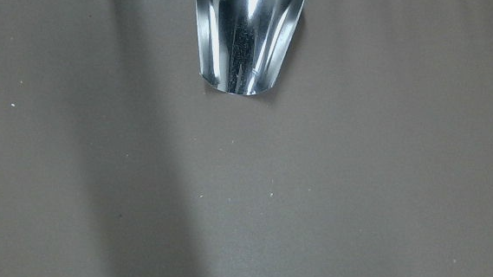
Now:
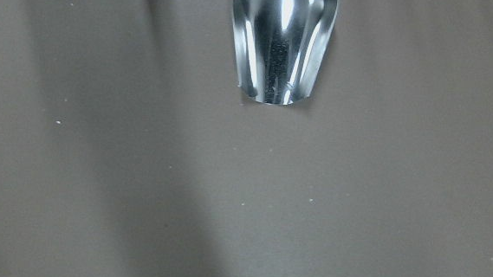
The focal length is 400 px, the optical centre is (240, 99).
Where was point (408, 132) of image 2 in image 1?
[375, 128]
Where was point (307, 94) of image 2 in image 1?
[271, 85]
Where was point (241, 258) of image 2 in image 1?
[197, 251]
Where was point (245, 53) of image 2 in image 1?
[208, 39]
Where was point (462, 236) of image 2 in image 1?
[425, 238]
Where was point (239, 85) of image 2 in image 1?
[201, 73]
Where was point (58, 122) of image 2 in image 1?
[12, 105]
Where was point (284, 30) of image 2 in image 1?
[251, 17]
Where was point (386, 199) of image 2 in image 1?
[350, 197]
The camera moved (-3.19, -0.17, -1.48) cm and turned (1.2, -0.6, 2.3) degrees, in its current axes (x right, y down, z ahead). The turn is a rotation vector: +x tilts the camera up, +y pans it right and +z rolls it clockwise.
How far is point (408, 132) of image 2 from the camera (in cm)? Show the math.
Same point in image 1: (375, 128)
Lens distortion: small
With the camera's turn undone = (375, 128) rotated by (-1.2, 0.6, -2.3) degrees = (381, 131)
Parallax in x = 381 − 408 = -27 px
Pixels from centre = 381 − 240 = 141 px
Depth = (focal length × move right − pixels from centre × move ahead) ÷ parallax = (400 × (-3.19) − 141 × (-1.48)) ÷ (-27) = (-1276 − (-208.68)) ÷ (-27) = -1067.32 ÷ (-27) = 39.5 cm
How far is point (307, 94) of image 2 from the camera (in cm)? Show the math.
Same point in image 1: (271, 85)
Lens distortion: small
With the camera's turn undone = (271, 85) rotated by (-1.2, 0.6, -2.3) degrees = (275, 92)
Parallax in x = 275 − 307 = -32 px
Pixels from centre = 275 − 240 = 35 px
Depth = (focal length × move right − pixels from centre × move ahead) ÷ parallax = (400 × (-3.19) − 35 × (-1.48)) ÷ (-32) = (-1276 − (-51.8)) ÷ (-32) = -1224.2 ÷ (-32) = 38.3 cm
